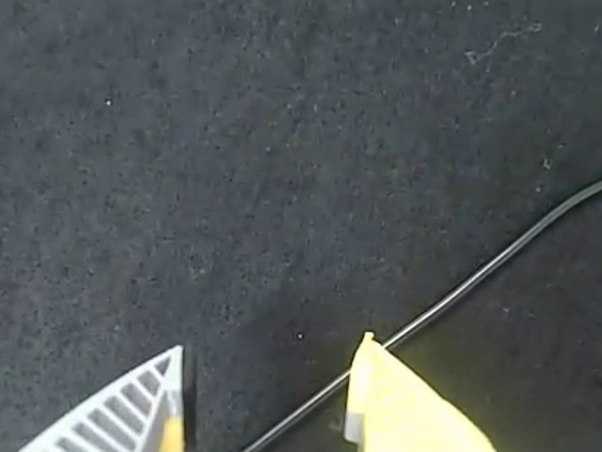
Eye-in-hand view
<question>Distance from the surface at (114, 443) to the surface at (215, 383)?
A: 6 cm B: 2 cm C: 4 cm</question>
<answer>A</answer>
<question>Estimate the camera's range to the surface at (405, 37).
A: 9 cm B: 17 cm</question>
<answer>B</answer>
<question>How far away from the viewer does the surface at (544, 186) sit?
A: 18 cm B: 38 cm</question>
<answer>A</answer>
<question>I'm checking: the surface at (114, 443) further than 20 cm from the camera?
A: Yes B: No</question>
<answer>B</answer>
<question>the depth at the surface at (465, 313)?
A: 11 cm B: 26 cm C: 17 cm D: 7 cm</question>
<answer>C</answer>
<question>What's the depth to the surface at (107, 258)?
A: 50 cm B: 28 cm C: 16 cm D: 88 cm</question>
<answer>C</answer>
